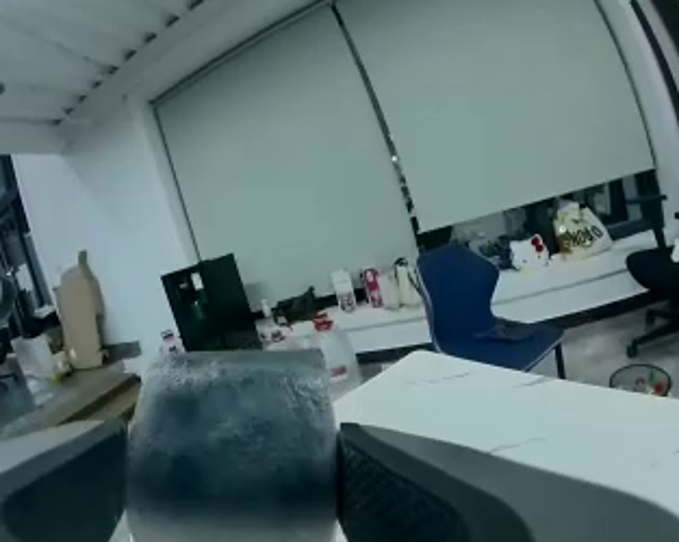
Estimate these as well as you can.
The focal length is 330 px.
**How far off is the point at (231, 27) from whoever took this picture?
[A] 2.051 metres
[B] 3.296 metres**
[A] 2.051 metres

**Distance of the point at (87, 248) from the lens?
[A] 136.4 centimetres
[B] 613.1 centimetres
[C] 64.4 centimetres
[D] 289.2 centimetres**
[D] 289.2 centimetres

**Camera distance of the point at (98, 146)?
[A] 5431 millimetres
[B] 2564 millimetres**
[B] 2564 millimetres

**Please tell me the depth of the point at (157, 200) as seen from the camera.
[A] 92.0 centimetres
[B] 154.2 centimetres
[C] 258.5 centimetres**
[C] 258.5 centimetres

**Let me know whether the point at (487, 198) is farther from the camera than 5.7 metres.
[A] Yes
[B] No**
[B] No

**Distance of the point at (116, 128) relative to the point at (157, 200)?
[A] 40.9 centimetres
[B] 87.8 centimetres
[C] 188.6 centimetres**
[B] 87.8 centimetres

